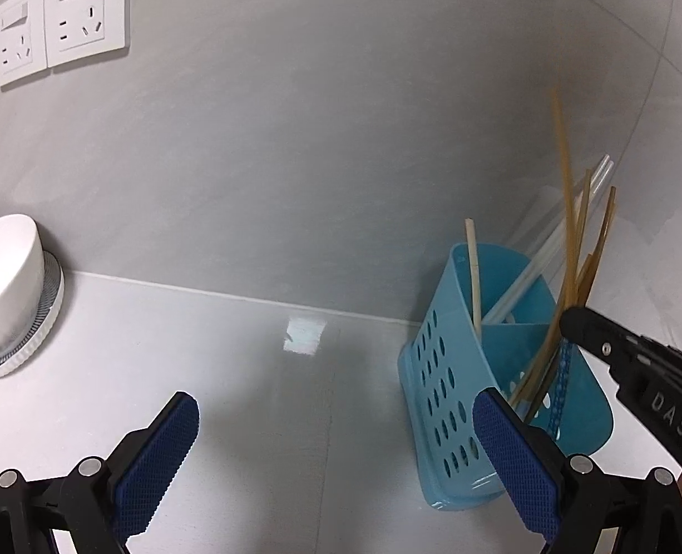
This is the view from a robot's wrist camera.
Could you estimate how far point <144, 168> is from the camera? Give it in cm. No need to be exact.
23cm.
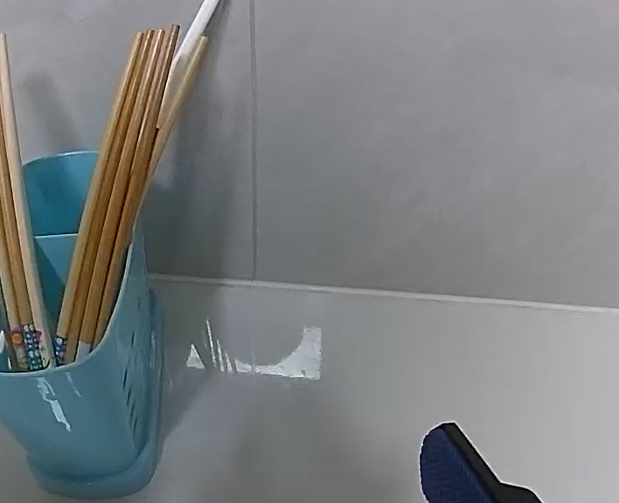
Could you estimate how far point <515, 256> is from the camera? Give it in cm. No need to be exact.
38cm.
